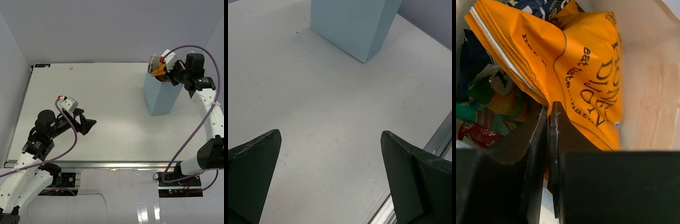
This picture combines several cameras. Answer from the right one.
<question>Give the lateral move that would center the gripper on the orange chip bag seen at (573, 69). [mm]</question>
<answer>Right 15 mm</answer>
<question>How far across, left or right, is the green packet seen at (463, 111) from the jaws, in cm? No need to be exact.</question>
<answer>Left 13 cm</answer>
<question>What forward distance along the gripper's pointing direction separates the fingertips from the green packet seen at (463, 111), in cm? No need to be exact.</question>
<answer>Around 10 cm</answer>
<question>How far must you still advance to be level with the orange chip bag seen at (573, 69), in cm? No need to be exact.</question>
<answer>Around 3 cm</answer>
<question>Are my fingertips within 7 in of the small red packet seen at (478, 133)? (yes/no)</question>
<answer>No</answer>
